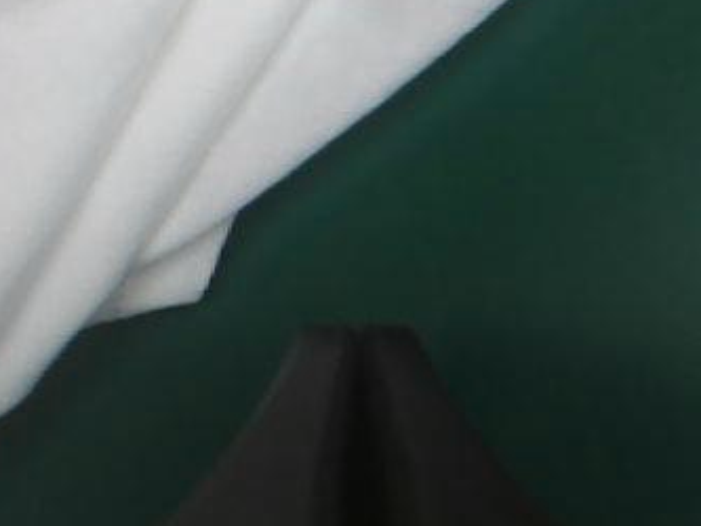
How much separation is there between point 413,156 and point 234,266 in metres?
0.033

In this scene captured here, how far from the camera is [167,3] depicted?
0.522 feet

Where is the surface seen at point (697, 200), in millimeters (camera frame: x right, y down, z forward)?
(47, -9, 142)

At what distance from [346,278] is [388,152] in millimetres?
20

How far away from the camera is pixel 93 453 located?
169mm

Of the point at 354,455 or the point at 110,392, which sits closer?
the point at 354,455

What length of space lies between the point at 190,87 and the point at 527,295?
5.9cm

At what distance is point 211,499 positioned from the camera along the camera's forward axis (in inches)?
3.34

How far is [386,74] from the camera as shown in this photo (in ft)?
0.517

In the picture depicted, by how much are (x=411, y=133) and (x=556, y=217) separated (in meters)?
0.026

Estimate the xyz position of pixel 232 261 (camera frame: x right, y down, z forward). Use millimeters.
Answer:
(-19, 0, 165)

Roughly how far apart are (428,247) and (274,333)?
27 mm

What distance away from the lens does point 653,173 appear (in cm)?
14.4

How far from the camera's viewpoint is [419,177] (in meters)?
0.156

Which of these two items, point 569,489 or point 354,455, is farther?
point 569,489

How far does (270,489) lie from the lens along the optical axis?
0.086m

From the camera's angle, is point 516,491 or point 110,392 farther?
point 110,392

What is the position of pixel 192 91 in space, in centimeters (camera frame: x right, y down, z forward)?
(-2.4, -2.6, 15.6)

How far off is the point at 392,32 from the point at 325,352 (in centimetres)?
6.6

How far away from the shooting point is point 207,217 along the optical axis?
164 mm

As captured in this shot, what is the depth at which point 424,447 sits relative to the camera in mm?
93
